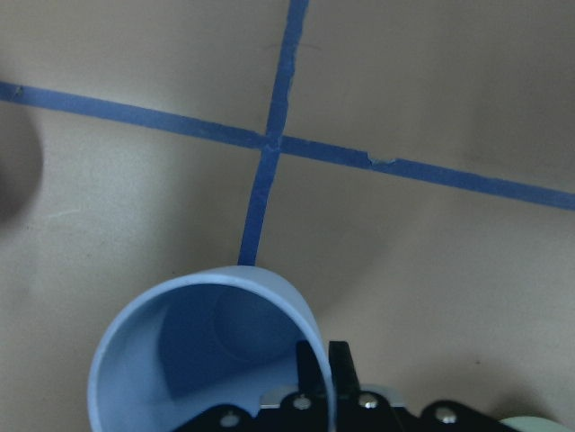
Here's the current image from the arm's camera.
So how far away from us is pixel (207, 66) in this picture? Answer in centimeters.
approximately 22.5 cm
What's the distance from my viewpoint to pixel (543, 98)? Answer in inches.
approximately 9.2 in
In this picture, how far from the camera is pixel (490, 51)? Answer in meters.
approximately 0.228 m
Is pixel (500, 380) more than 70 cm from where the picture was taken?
no
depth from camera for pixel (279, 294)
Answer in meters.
approximately 0.156 m
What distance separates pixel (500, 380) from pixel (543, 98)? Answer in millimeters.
approximately 172 mm
